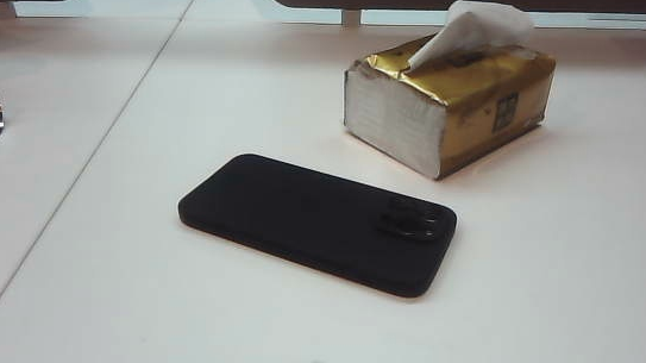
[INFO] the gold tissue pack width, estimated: 0.096 m
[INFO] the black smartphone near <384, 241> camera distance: 0.308 m
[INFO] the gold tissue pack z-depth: 0.353 m
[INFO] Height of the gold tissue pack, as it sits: 0.063 m
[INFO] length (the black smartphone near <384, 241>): 0.162 m
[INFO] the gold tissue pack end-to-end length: 0.161 m
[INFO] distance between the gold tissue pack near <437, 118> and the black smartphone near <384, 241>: 0.097 m
